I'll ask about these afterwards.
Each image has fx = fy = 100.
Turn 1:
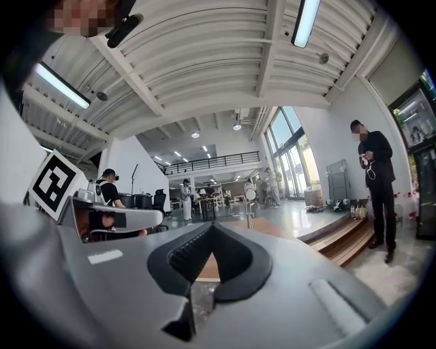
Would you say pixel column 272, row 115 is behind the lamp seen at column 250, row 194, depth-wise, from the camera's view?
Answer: Yes.
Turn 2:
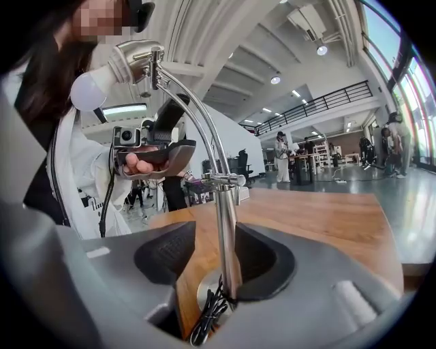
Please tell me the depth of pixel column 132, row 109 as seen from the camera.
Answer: Roughly 169cm.
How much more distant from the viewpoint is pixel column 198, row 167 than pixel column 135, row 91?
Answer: Roughly 157cm.
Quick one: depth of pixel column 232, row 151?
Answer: Roughly 404cm.
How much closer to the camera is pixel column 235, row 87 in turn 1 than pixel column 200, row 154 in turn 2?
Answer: 156cm.
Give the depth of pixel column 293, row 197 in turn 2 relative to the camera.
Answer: Roughly 58cm.
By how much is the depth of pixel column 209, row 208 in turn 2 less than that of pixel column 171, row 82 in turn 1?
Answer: 54cm.
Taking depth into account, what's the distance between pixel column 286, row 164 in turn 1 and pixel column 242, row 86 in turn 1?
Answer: Roughly 451cm.
